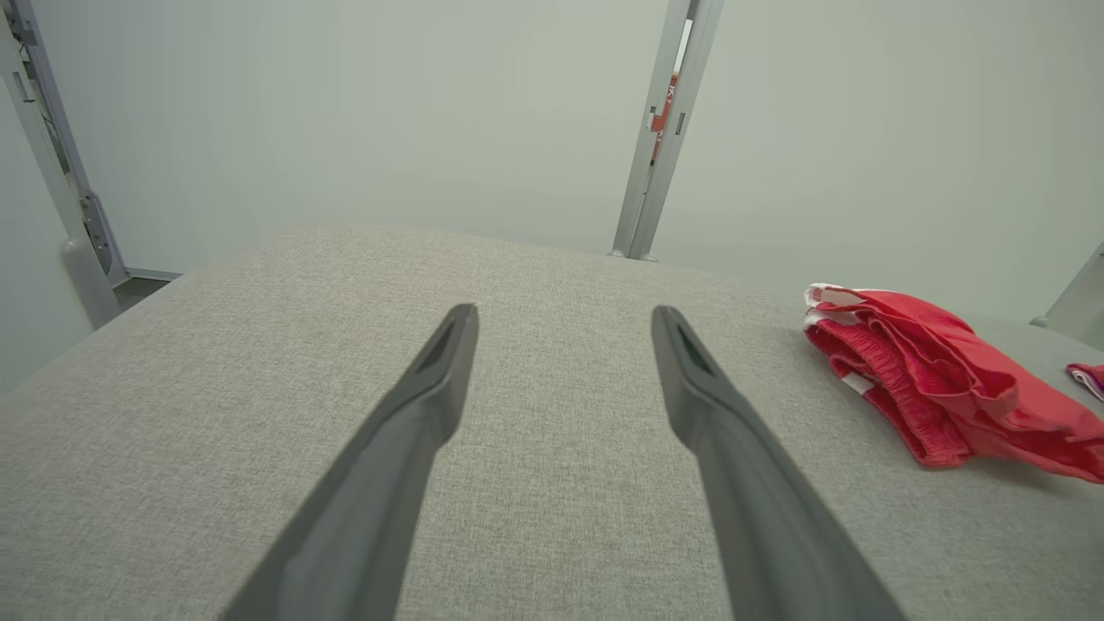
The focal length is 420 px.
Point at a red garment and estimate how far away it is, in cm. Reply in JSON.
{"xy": [968, 406], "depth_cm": 23.6}
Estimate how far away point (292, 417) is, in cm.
23.0
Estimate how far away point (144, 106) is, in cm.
67.6
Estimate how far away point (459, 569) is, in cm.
17.9
